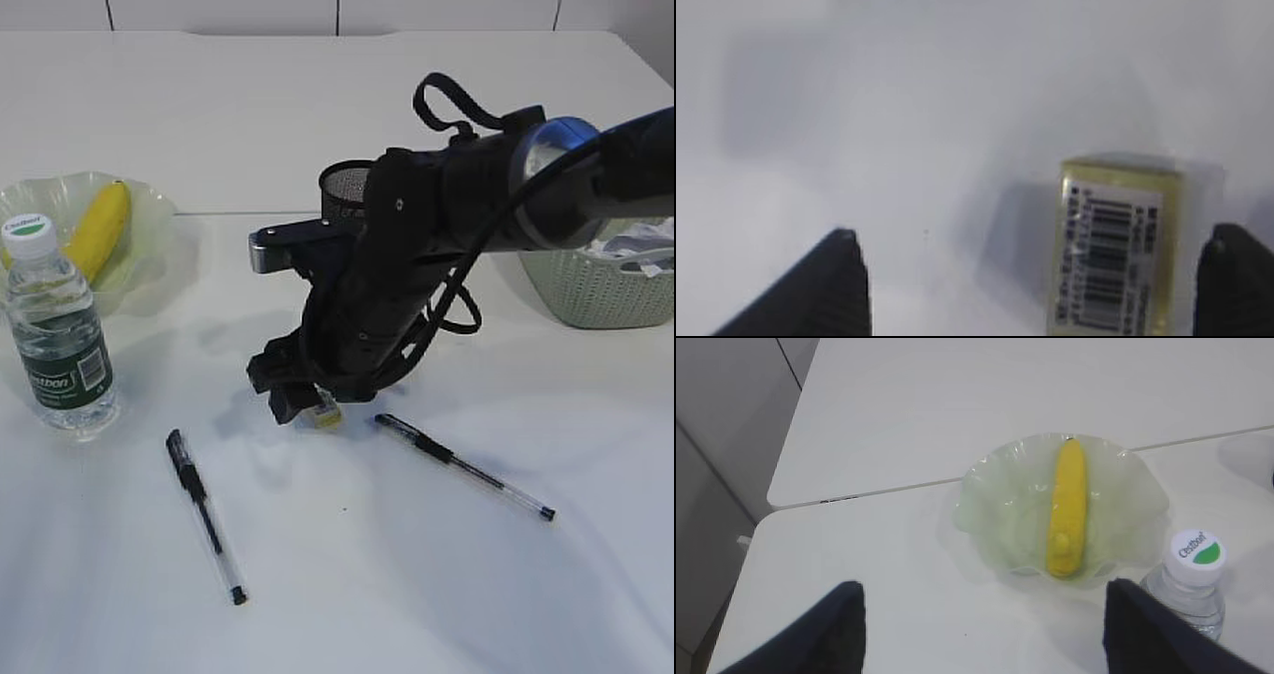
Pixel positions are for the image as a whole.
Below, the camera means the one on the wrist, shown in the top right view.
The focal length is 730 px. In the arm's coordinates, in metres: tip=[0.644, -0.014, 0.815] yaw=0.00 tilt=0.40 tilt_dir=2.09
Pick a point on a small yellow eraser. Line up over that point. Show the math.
Small yellow eraser: at (1112, 248)
Going straight down, the gripper lands at: (1045, 217)
Error right in the picture ≈ 0.014 m
Error up in the picture ≈ -0.001 m
Picture right, in the arm's axes = (cos(yaw), sin(yaw)) = (cos(0.00), sin(0.00)) = (1.000, 0.000)
Picture up, in the arm's axes = (-sin(yaw), cos(yaw)) = (0.000, 1.000)
Move = error right × picture right + error up × picture up = 0.014 × (1.000, 0.000) + (-0.001) × (0.000, 1.000) = (0.014, -0.001) m
Goal = tip + move = (0.644, -0.014) + (0.014, -0.001) = (0.658, -0.015) m
Length of the move = √(0.014² + (-0.001)²) = 0.014 m
Lined up already (within 0.02 m)? 0.014 < 0.02, so yes
